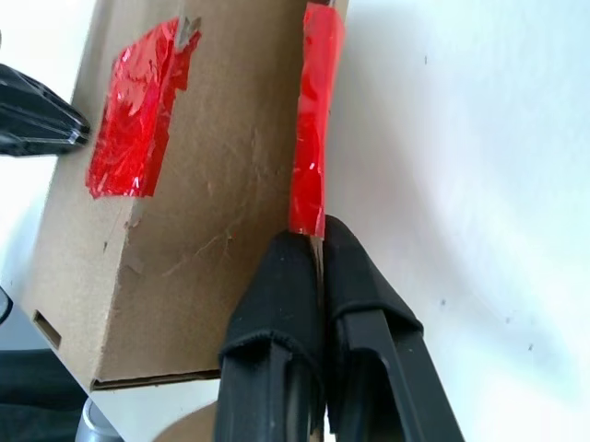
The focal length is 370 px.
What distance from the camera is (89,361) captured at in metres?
0.083

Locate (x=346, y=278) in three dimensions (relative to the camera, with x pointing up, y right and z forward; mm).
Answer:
(-11, 10, 66)

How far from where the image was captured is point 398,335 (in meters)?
0.061

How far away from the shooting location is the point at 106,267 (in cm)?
8.7

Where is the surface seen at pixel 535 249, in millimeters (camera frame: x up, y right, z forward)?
(-9, 72, 106)

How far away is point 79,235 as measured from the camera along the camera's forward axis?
0.111 metres

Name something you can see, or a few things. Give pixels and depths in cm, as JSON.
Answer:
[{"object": "red strip", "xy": [311, 138], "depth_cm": 8.1}]

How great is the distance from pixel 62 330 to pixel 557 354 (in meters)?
0.141

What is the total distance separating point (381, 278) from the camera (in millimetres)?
68

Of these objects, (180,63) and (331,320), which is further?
(180,63)

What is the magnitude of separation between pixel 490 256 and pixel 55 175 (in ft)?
0.563

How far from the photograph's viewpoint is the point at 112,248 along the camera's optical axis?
87 mm

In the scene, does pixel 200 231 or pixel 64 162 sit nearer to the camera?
pixel 200 231

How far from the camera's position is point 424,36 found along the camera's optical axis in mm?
135

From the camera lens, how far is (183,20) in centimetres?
9.4

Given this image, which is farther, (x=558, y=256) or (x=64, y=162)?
(x=64, y=162)

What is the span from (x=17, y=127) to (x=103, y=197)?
63 mm

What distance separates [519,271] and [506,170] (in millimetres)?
31
